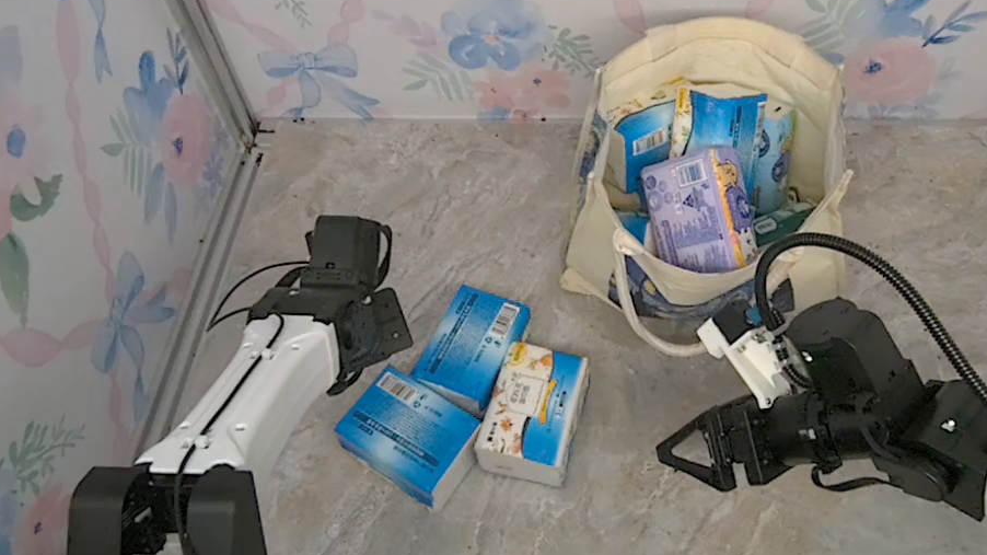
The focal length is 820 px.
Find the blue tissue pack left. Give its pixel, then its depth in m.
(420, 436), 0.853 m
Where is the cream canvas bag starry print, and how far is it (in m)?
(712, 173), 0.834 m
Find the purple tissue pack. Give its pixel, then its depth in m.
(699, 208), 0.844 m
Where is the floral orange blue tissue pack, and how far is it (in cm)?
(535, 407), 87.5 cm
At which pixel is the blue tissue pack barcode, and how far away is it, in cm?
(716, 122), 89.6 cm
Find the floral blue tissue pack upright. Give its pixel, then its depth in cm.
(774, 129), 95.2 cm
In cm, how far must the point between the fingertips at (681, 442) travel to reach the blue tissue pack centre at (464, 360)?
27.8
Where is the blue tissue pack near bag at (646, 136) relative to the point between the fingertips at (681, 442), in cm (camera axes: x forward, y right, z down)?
18.8, -1.9, -29.9
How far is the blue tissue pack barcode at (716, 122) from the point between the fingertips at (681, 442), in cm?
34.7
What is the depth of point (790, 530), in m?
0.865
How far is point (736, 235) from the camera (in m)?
0.833
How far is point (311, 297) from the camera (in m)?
0.652
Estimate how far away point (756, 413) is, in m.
0.673
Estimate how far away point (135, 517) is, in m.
0.465
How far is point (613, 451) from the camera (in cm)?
91.9
